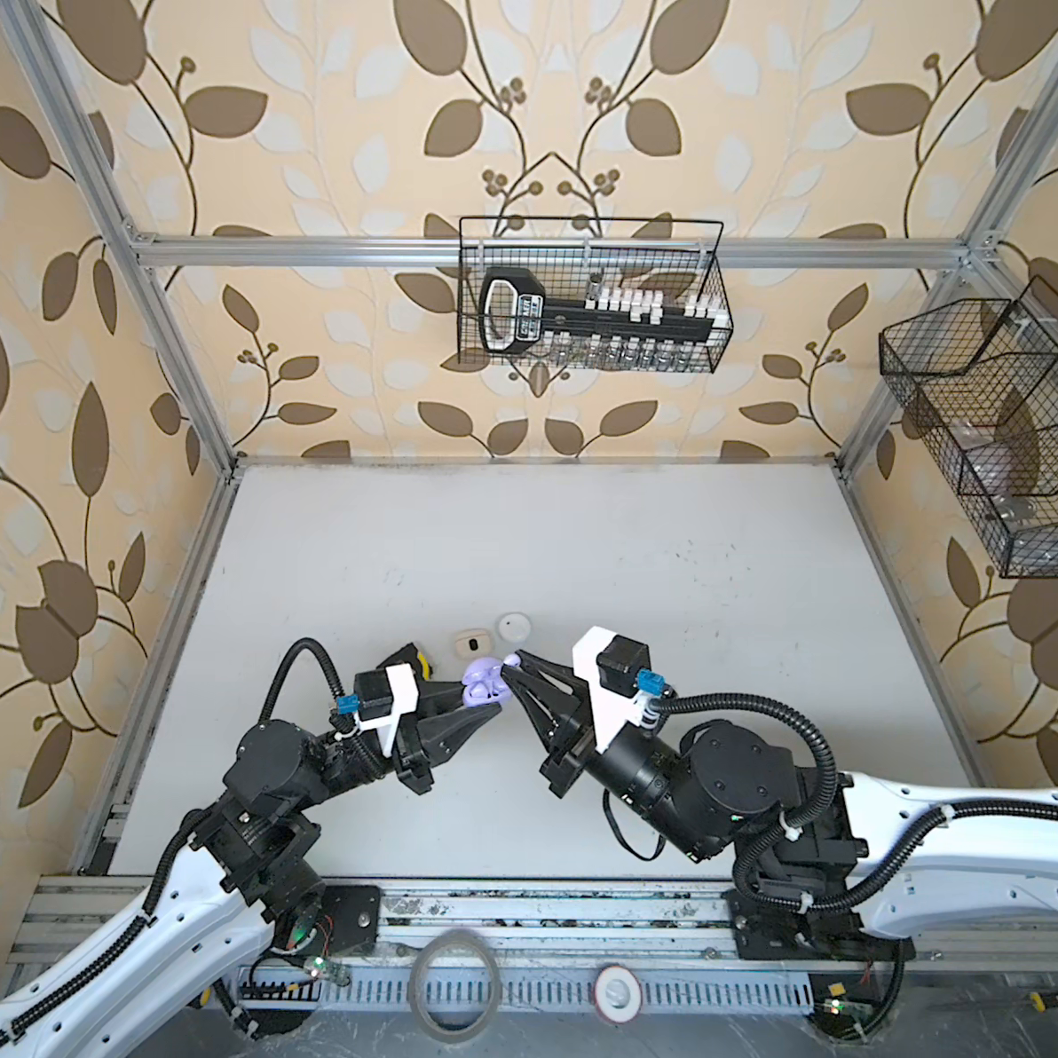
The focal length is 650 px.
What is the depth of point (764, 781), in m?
0.415
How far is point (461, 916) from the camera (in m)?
0.764
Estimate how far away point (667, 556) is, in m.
1.093
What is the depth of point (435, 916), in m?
0.762
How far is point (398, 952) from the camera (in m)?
0.729
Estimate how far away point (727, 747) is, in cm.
42.4
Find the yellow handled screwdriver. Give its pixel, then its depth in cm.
(1041, 1002), 69.5 cm
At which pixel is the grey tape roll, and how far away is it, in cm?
(419, 970), 68.6 cm
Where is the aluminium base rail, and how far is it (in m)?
(470, 949), 0.697 m
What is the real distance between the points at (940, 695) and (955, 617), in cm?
12.0
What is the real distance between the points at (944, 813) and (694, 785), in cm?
18.1
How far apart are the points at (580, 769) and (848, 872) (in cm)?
18.9
